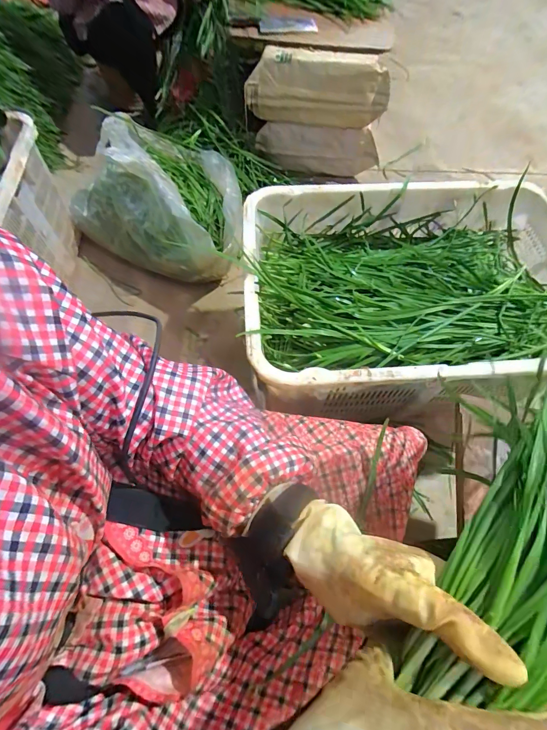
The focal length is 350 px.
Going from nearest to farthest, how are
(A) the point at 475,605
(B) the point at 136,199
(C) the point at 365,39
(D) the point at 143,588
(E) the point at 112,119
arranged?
(A) the point at 475,605
(D) the point at 143,588
(B) the point at 136,199
(E) the point at 112,119
(C) the point at 365,39

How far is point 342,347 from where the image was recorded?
0.644 m

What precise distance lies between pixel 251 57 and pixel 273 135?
0.272 metres

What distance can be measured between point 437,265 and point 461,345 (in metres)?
0.253

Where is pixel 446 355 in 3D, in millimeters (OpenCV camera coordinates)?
(324, -17, 637)

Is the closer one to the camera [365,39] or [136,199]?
[136,199]

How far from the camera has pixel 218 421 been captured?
0.320 metres

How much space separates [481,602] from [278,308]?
1.975ft

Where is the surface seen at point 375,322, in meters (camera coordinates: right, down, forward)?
(0.197, -0.081, 0.656)

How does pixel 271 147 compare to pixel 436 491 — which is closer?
pixel 436 491

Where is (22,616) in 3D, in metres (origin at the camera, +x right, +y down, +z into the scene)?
(-0.119, 0.120, 0.167)

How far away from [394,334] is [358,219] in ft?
1.148

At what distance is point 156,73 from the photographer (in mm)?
1518

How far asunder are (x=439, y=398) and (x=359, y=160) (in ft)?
3.419

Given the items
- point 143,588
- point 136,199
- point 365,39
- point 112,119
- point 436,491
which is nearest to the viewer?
point 143,588

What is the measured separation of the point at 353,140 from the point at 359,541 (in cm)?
140.3

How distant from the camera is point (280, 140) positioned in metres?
1.336

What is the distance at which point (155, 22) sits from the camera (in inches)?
61.06

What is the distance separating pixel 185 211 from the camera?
93.5 centimetres

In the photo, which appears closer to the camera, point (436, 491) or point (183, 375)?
point (183, 375)

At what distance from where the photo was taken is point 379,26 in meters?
1.226

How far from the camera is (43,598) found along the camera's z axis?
0.187 m

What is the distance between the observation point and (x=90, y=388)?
0.251 m
